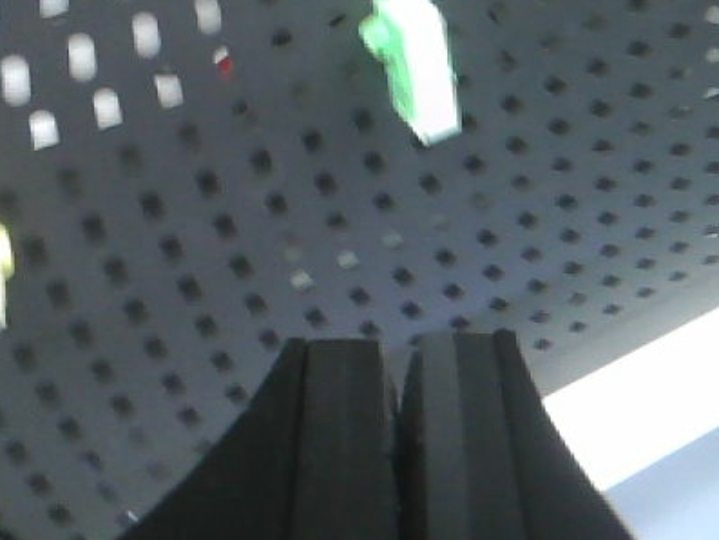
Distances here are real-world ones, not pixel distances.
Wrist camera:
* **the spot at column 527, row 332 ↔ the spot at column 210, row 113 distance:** 15 centimeters
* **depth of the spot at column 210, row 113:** 24 centimeters
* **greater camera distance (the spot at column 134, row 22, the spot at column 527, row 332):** the spot at column 527, row 332
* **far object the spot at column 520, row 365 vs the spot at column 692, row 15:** the spot at column 692, row 15
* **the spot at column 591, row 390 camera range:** 36 centimeters
